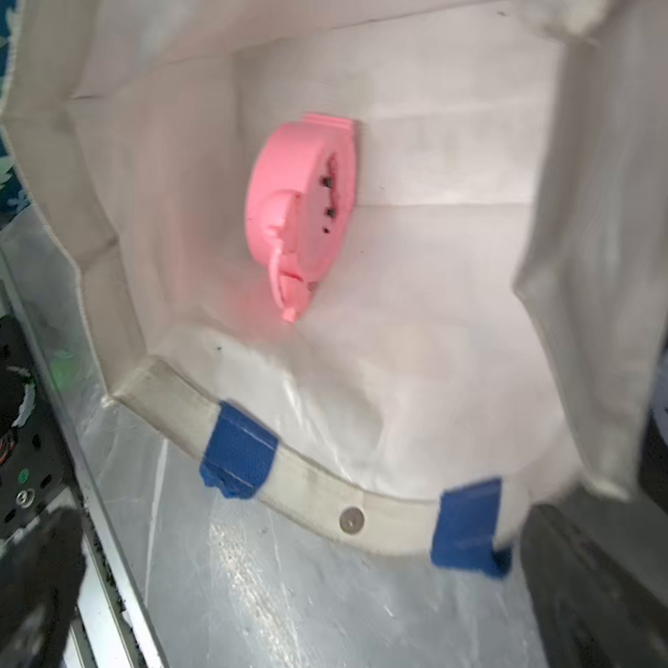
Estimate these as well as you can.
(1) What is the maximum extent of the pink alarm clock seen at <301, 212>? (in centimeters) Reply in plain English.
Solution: The estimated length of the pink alarm clock seen at <301, 212> is 12.8 cm.
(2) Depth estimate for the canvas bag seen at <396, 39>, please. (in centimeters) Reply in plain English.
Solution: Looking through the camera, the canvas bag seen at <396, 39> is about 28.1 cm away.
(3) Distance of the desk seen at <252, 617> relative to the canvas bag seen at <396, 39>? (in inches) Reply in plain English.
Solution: The distance of the canvas bag seen at <396, 39> from the desk seen at <252, 617> is about 13.5 in.
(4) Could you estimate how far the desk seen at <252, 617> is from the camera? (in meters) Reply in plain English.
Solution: The desk seen at <252, 617> is at a depth of 0.291 m.
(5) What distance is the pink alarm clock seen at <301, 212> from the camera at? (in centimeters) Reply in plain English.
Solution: From the lens, the pink alarm clock seen at <301, 212> is about 28.3 cm away.
